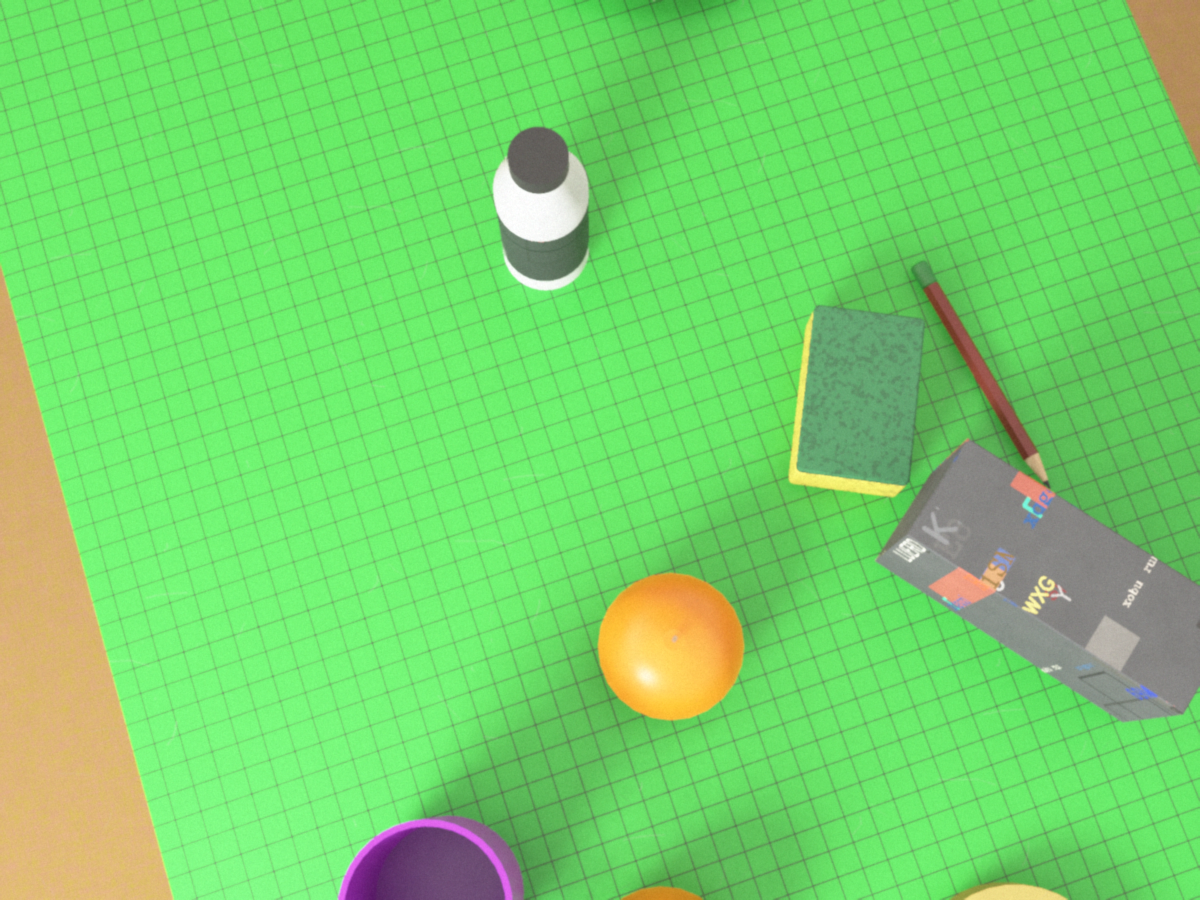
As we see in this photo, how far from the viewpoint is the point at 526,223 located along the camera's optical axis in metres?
0.799

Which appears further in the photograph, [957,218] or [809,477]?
[957,218]

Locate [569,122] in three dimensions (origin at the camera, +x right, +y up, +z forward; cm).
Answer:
(-1.8, 18.9, 91.7)

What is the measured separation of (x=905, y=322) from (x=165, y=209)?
42.1 cm

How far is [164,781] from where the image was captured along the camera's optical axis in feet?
2.749

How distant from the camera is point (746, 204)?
90.7 cm

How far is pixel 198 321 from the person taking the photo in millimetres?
891

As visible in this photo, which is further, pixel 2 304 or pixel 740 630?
pixel 2 304

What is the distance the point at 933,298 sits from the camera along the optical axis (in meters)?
0.887

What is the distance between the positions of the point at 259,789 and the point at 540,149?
36.5 centimetres

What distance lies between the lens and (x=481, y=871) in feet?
2.706

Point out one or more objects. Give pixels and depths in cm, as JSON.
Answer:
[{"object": "box", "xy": [1052, 585], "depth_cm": 77.0}, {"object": "bottle", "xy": [542, 209], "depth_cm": 79.0}]

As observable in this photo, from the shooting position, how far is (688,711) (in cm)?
79.9

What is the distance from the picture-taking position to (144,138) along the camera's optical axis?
2.998 ft

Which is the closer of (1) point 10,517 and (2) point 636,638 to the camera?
(2) point 636,638

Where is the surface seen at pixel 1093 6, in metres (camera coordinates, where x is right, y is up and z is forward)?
(0.290, 0.261, 0.933)

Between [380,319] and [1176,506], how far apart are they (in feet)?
1.484

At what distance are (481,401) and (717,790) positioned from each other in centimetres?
24.7
